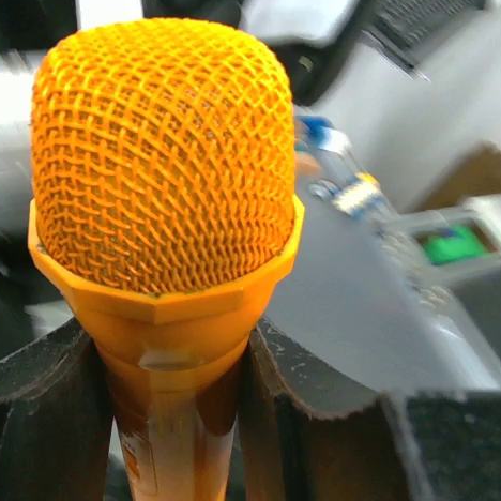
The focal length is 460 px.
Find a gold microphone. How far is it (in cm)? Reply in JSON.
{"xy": [167, 209], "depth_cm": 7.1}
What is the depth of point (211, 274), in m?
0.076
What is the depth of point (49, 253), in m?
0.080
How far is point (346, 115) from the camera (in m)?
1.198
